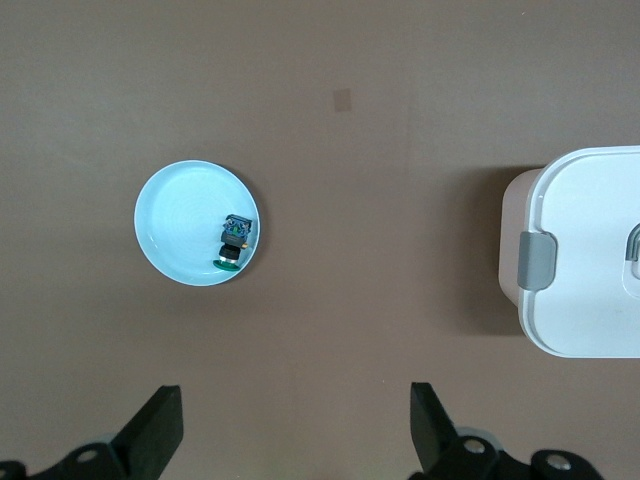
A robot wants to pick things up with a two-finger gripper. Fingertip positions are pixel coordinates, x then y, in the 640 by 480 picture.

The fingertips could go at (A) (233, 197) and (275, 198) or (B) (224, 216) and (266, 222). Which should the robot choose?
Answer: B

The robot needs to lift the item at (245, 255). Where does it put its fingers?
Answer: [[217, 227], [263, 258]]

